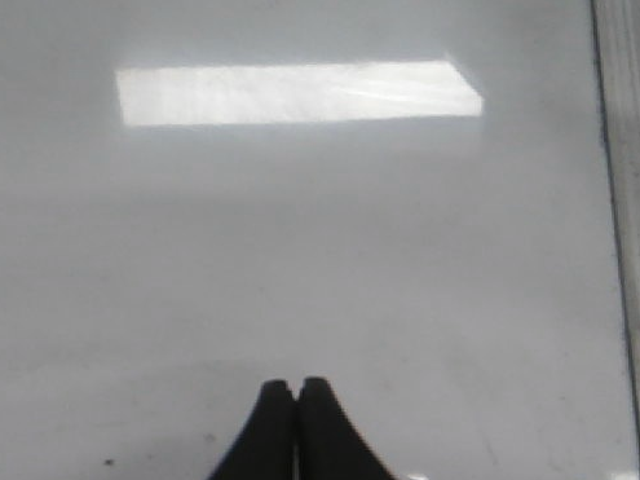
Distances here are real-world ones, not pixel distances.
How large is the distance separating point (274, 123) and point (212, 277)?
0.042 m

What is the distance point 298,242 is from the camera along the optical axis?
0.511 feet

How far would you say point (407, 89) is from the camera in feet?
0.544

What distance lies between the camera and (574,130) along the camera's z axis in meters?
0.168

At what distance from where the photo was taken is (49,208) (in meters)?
0.152

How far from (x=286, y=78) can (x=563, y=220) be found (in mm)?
79

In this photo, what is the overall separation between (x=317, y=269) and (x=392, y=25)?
6.7cm

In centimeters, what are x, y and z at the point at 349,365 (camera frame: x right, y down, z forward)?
(0.7, 3.0, 15.1)

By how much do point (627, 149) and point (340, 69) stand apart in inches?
3.01

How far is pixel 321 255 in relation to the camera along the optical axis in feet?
0.510

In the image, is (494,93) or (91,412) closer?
(91,412)

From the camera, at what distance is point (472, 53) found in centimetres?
16.9

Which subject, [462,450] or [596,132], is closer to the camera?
[462,450]

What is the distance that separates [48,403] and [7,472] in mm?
17

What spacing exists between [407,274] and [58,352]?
0.278ft

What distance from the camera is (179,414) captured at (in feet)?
0.468

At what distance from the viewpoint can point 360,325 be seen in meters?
0.153

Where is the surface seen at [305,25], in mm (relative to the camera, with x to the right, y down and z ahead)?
(-4, -55, 166)

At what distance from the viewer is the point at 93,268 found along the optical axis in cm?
15.0

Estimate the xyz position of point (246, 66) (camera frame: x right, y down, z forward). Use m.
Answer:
(-0.019, -0.044, 0.163)

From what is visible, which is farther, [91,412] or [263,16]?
[263,16]
